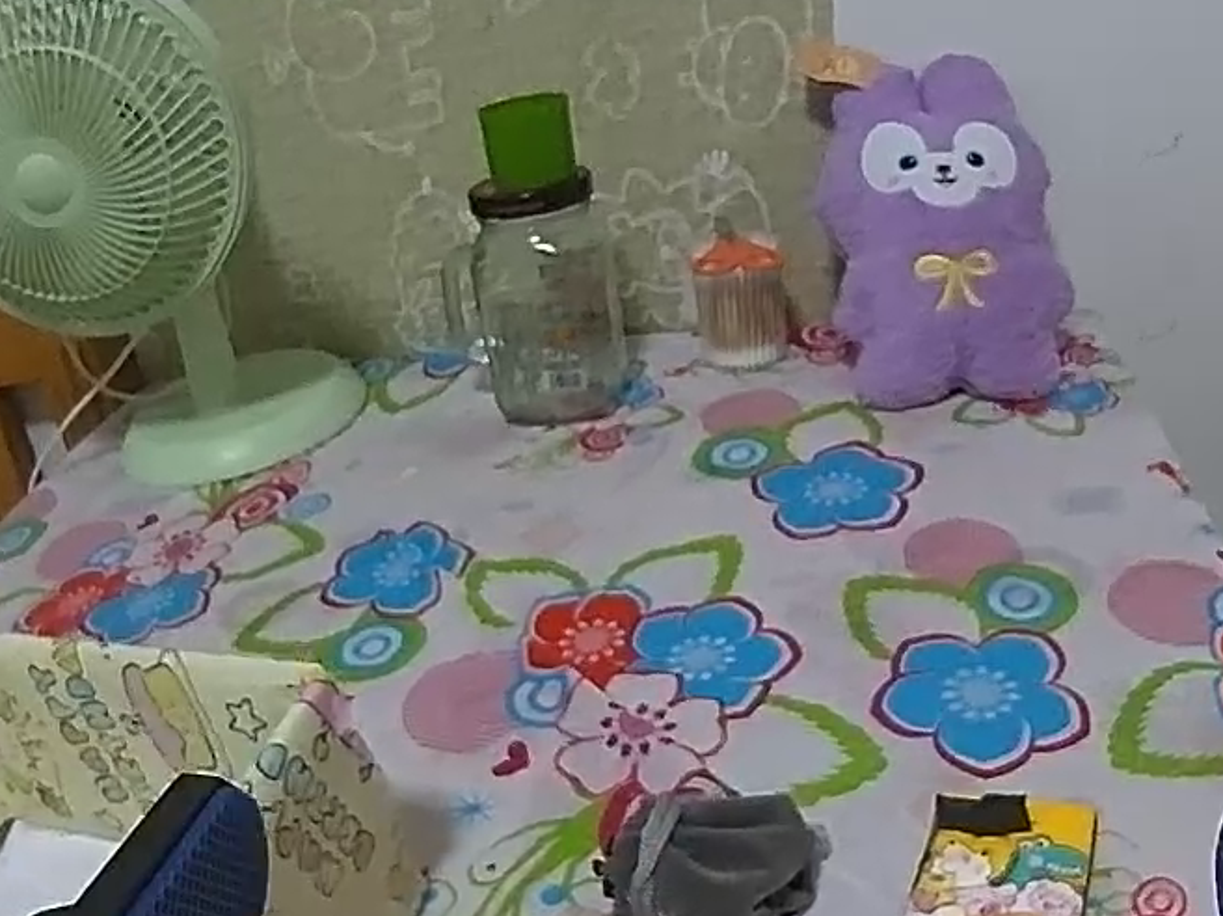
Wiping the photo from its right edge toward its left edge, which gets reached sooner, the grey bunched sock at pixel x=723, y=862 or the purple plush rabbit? the purple plush rabbit
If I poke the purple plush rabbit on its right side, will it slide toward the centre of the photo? yes
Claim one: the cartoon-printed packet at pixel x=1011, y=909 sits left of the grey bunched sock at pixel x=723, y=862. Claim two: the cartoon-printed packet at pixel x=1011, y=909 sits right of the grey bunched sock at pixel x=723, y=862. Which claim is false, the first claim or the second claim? the first claim
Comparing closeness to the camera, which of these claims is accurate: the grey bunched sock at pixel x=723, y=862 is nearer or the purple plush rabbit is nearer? the grey bunched sock is nearer
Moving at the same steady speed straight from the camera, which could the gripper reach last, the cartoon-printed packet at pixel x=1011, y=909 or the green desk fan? the green desk fan
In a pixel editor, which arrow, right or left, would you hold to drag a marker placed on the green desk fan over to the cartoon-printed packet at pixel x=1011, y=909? right
